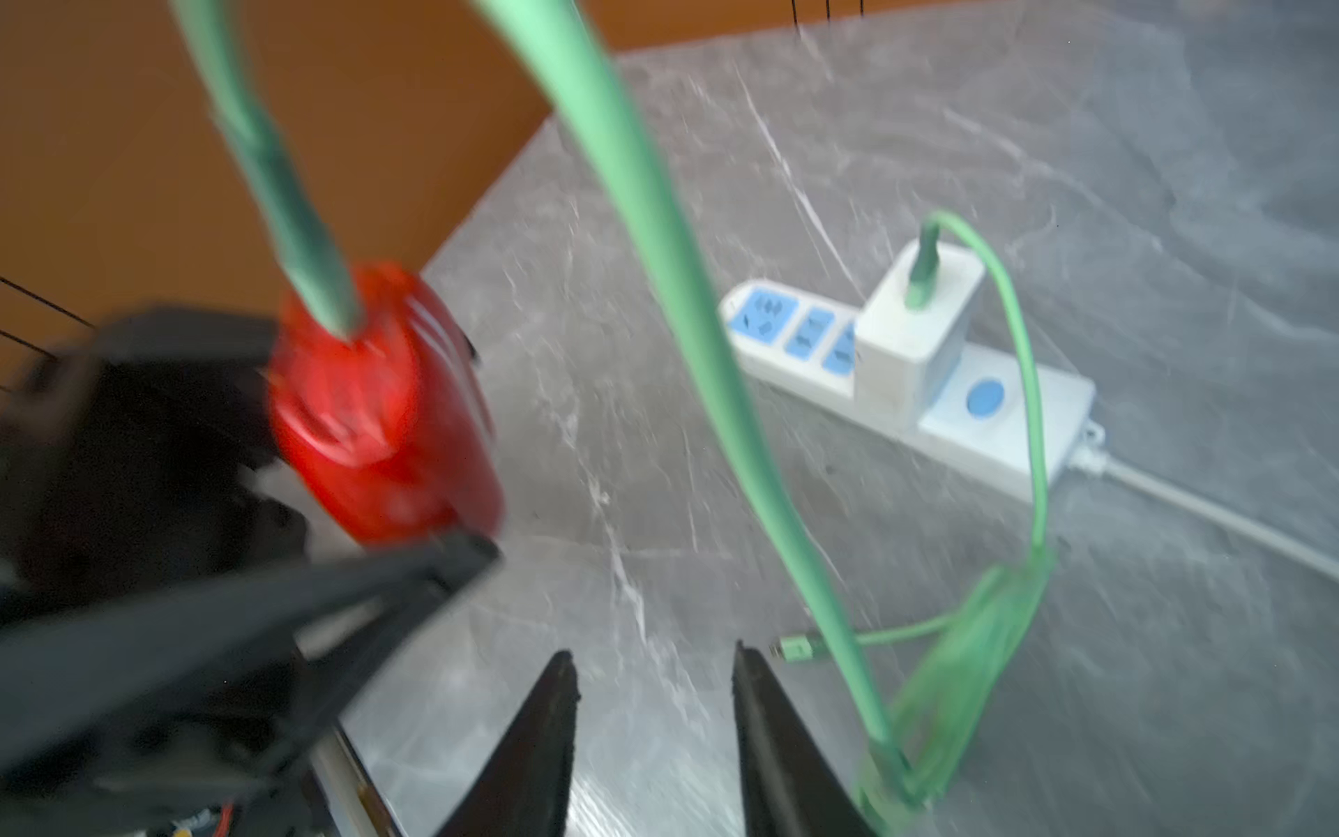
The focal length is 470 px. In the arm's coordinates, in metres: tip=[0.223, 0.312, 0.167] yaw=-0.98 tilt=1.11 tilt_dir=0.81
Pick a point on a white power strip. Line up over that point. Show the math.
White power strip: at (797, 334)
Spot straight below the gripper: (791, 722)
Error right in the picture ≈ 0.037 m
Error up in the picture ≈ 0.177 m
Picture right, in the arm's axes = (cos(yaw), sin(yaw)) = (cos(-0.98), sin(-0.98)) = (0.557, -0.830)
Picture up, in the arm's axes = (-sin(yaw), cos(yaw)) = (0.830, 0.557)
Move = error right · picture right + error up · picture up = 0.037 · (0.557, -0.830) + 0.177 · (0.830, 0.557) = (0.168, 0.068) m
Goal = tip + move = (0.223, 0.312) + (0.168, 0.068) = (0.391, 0.380) m
Length of the move = √(0.168² + 0.068²) = 0.181 m
Lined up already (within 0.02 m)? 0.181 ≥ 0.02, so no
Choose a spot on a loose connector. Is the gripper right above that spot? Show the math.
Loose connector: at (797, 648)
Spot straight below the gripper: (791, 722)
Error right in the picture ≈ 0.008 m
Error up in the picture ≈ 0.027 m
Picture right, in the arm's axes = (cos(yaw), sin(yaw)) = (cos(-0.98), sin(-0.98)) = (0.557, -0.830)
Picture up, in the arm's axes = (-sin(yaw), cos(yaw)) = (0.830, 0.557)
Move = error right · picture right + error up · picture up = 0.008 · (0.557, -0.830) + 0.027 · (0.830, 0.557) = (0.027, 0.008) m
Goal = tip + move = (0.223, 0.312) + (0.027, 0.008) = (0.250, 0.320) m
Length of the move = √(0.027² + 0.008²) = 0.028 m
Lined up (within 0.02 m)? 0.028 ≥ 0.02, so no
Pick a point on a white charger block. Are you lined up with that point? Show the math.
White charger block: at (917, 326)
Spot straight below the gripper: (791, 722)
Error right in the picture ≈ 0.082 m
Error up in the picture ≈ 0.119 m
Picture right, in the arm's axes = (cos(yaw), sin(yaw)) = (cos(-0.98), sin(-0.98)) = (0.557, -0.830)
Picture up, in the arm's axes = (-sin(yaw), cos(yaw)) = (0.830, 0.557)
Move = error right · picture right + error up · picture up = 0.082 · (0.557, -0.830) + 0.119 · (0.830, 0.557) = (0.144, -0.002) m
Goal = tip + move = (0.223, 0.312) + (0.144, -0.002) = (0.367, 0.310) m
Length of the move = √(0.144² + (-0.002)²) = 0.144 m
Lined up (within 0.02 m)? 0.144 ≥ 0.02, so no
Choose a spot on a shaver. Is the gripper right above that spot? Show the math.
Shaver: at (384, 421)
Spot straight below the gripper: (791, 722)
Error right in the picture ≈ -0.029 m
Error up in the picture ≈ 0.032 m
Picture right, in the arm's axes = (cos(yaw), sin(yaw)) = (cos(-0.98), sin(-0.98)) = (0.557, -0.830)
Picture up, in the arm's axes = (-sin(yaw), cos(yaw)) = (0.830, 0.557)
Move = error right · picture right + error up · picture up = -0.029 · (0.557, -0.830) + 0.032 · (0.830, 0.557) = (0.010, 0.042) m
Goal = tip + move = (0.223, 0.312) + (0.010, 0.042) = (0.233, 0.354) m
Length of the move = √(0.010² + 0.042²) = 0.043 m
Lined up (within 0.02 m)? 0.043 ≥ 0.02, so no
